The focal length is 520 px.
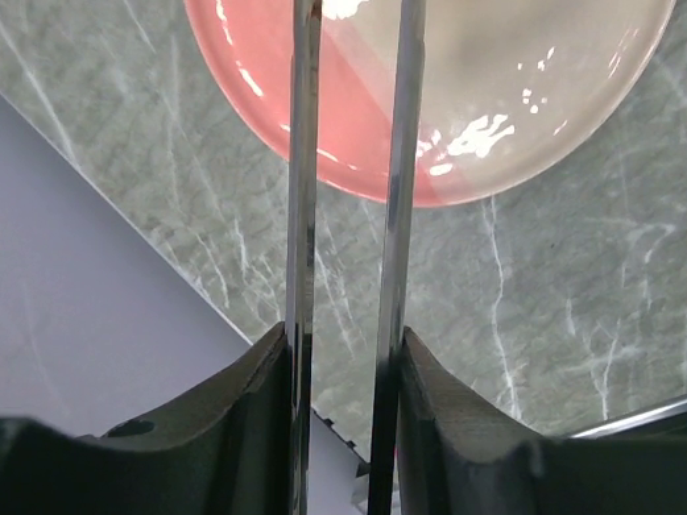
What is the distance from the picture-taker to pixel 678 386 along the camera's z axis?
0.310 m

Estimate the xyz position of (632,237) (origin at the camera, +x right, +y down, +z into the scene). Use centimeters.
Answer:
(15.5, -1.1, 26.8)

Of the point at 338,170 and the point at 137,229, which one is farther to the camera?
the point at 137,229

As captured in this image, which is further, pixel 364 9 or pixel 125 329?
pixel 125 329

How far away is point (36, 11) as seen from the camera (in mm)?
273

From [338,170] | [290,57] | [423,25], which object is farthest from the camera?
[338,170]

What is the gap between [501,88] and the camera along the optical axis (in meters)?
0.238

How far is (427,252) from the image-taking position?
11.75 inches

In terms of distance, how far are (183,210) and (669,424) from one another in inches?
13.37

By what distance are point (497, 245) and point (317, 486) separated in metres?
0.246

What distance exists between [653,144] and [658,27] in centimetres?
5.7

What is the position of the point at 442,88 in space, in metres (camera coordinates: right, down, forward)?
(0.047, -0.080, 0.244)

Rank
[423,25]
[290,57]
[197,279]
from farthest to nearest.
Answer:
[197,279], [290,57], [423,25]

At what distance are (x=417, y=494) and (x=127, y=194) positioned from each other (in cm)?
28.7

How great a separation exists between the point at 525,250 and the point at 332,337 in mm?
138

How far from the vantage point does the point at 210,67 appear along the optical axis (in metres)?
0.254

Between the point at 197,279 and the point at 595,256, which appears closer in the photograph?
the point at 595,256

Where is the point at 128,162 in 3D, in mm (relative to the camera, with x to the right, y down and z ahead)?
(-126, -56, 309)

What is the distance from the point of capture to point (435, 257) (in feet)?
0.980

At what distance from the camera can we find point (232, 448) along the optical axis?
79mm

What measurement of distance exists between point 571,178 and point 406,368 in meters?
0.192

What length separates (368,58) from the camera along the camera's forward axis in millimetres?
244

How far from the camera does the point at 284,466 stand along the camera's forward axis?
0.124m
